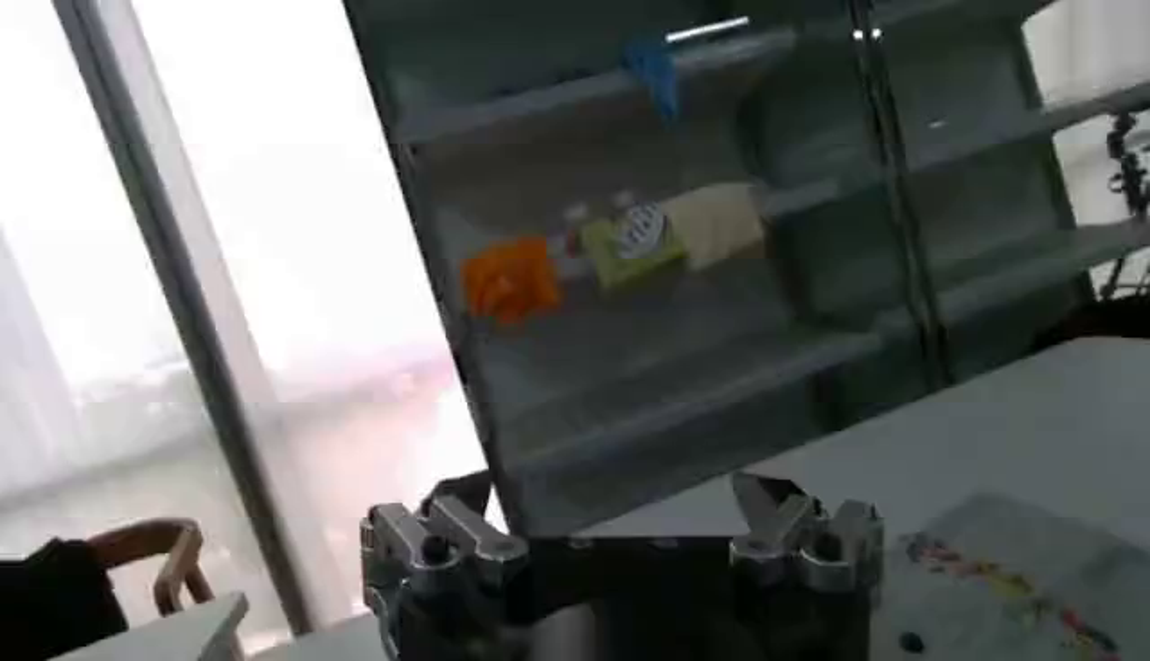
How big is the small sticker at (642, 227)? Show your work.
Actual span ≈ 11.1 cm
Endpoints: (642, 205), (642, 257)
Apparent span = 257 − 205 = 52 px
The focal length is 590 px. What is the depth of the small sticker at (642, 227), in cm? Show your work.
Depth = focal length × actual span ÷ apparent span = 590 × 11.1 ÷ 52 = 125.9 cm
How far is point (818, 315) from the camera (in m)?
1.601
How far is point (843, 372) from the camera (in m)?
1.638
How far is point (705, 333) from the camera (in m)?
1.645
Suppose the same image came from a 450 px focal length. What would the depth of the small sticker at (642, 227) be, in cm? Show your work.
Depth = focal length × actual span ÷ apparent span = 450 × 11.1 ÷ 52 = 96.1 cm
